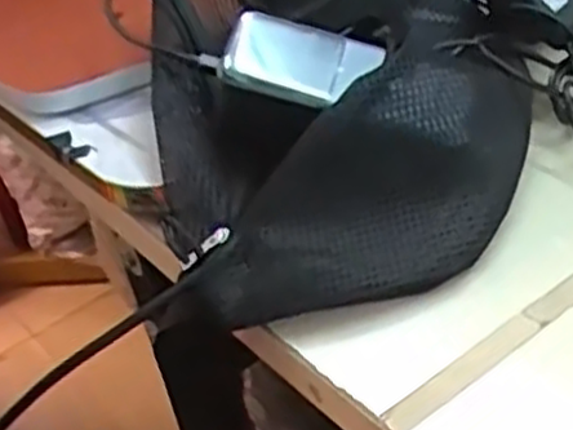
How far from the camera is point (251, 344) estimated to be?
0.40 metres

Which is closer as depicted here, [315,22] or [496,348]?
[496,348]

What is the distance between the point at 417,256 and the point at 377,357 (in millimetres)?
50

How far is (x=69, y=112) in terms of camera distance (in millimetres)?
536

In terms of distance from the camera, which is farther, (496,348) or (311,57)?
(311,57)

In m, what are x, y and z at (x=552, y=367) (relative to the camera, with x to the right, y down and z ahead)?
(0.116, 0.066, 0.390)

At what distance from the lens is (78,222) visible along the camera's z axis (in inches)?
56.79

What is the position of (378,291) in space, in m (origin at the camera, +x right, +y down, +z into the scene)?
(0.042, 0.035, 0.414)

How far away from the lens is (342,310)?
1.350 ft

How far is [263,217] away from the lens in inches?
16.57

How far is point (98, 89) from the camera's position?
1.716 ft

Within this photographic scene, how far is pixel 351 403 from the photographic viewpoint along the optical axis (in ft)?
1.23

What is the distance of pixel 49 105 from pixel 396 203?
219 millimetres

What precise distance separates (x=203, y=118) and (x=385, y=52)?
9.7cm

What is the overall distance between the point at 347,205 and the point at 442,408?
0.10 meters

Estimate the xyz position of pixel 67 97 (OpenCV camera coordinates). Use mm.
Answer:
(-121, -65, 520)

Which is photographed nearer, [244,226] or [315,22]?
[244,226]

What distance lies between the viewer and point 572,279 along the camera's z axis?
0.42 meters

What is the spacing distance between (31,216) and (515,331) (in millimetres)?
1199

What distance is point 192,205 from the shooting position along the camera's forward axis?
44.1 cm

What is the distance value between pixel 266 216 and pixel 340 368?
0.253 ft
